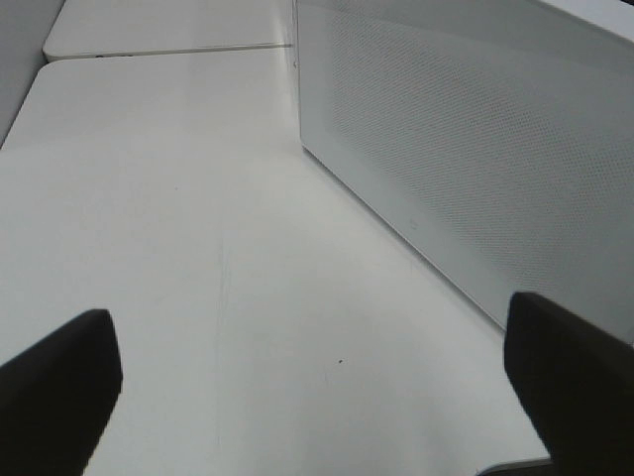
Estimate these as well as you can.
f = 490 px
[request] on the wrist cam picture how far up or down is the white microwave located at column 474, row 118 from where the fingers aim
[metres] Positive means up.
[reply] 0.019
[request] The white microwave: still ahead of the fingertips after they advance 0.1 m in the direction they face? Yes or no?
[reply] Yes.
[request] Which direction and how far sideways to align the fingertips with the white microwave? [metres] Count right as positive.
[reply] 0.106
